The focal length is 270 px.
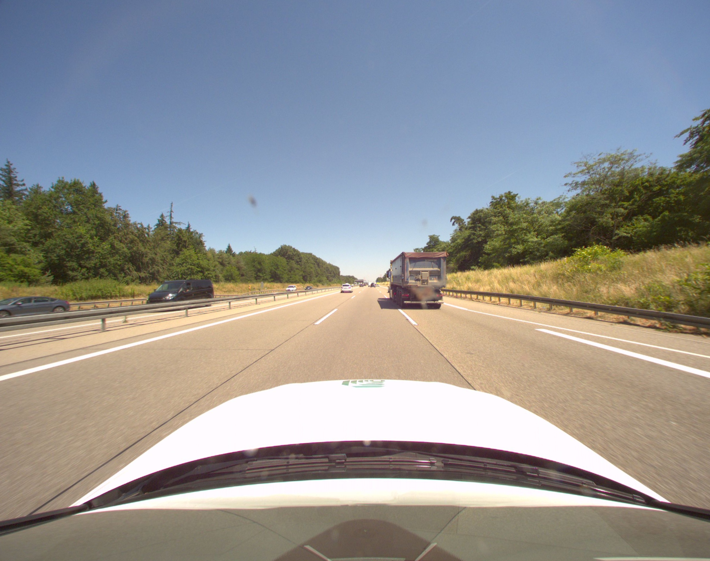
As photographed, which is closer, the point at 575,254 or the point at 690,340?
the point at 690,340

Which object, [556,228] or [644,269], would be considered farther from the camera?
[556,228]

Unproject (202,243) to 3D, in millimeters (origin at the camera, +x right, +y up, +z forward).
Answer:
(-44215, 9775, 74481)

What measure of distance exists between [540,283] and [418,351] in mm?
17785

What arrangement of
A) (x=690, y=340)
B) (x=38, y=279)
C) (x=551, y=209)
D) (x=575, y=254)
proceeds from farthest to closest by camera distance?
(x=551, y=209) > (x=38, y=279) > (x=575, y=254) > (x=690, y=340)

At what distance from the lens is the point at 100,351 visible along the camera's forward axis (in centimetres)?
604

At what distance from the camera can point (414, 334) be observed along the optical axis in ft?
25.5

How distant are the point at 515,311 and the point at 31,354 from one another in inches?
697

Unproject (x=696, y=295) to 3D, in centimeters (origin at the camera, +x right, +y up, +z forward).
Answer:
(1163, -56, 917)

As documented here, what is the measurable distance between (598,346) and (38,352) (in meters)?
12.9

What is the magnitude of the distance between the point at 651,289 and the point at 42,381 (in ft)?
58.4

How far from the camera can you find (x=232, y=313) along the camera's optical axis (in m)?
14.0

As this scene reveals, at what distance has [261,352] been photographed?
5.98 metres

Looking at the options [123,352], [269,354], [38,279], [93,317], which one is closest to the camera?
[269,354]

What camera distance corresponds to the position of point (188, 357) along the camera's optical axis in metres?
5.55

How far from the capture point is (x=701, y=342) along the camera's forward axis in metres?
6.60

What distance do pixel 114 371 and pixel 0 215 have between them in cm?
5011

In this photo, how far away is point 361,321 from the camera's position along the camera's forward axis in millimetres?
10508

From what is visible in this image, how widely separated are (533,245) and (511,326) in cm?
3182

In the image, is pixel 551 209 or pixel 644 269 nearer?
pixel 644 269

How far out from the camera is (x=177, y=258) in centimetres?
6223

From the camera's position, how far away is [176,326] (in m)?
9.55

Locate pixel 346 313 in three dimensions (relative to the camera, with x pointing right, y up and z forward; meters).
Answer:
(-0.69, -1.72, 13.50)
